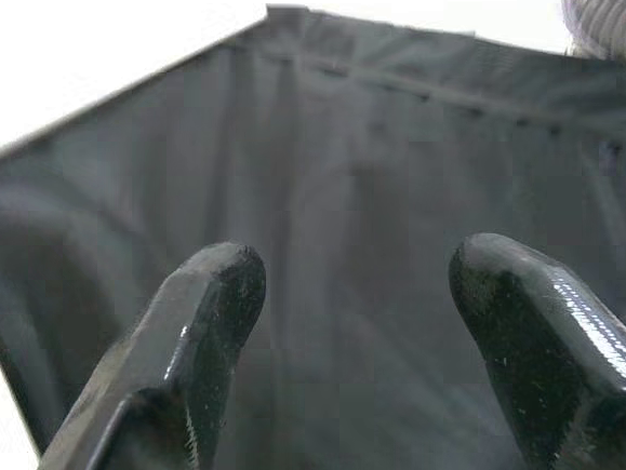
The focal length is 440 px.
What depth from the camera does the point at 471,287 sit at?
91 mm

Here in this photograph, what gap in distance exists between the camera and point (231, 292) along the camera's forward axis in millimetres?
81

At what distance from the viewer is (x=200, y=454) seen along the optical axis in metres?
0.066

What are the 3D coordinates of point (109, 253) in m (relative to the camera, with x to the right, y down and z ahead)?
(-0.113, 0.010, 0.242)

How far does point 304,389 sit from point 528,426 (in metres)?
0.127

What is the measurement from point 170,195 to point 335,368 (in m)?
0.150

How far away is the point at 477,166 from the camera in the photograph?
0.268 metres

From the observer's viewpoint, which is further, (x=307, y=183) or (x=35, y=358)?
(x=307, y=183)

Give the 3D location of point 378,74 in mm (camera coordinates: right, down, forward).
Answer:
(52, -126, 341)

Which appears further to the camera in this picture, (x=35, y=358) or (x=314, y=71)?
(x=314, y=71)

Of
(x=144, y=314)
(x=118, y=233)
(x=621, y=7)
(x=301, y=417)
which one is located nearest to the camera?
(x=144, y=314)

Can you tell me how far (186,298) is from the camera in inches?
2.74

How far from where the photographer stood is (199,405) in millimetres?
64

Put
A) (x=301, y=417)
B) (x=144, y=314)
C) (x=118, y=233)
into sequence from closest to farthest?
1. (x=144, y=314)
2. (x=301, y=417)
3. (x=118, y=233)

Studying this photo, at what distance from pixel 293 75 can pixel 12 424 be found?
0.933ft

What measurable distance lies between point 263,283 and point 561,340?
5.9cm

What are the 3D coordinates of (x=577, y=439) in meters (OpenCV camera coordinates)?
(0.036, 0.028, 0.061)

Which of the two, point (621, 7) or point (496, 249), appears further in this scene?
point (621, 7)

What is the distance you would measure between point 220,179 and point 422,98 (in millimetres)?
158

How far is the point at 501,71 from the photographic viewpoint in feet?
1.092

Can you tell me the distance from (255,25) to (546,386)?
41.2cm

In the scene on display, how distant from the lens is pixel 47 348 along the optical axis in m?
0.210

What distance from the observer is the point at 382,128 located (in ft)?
0.970
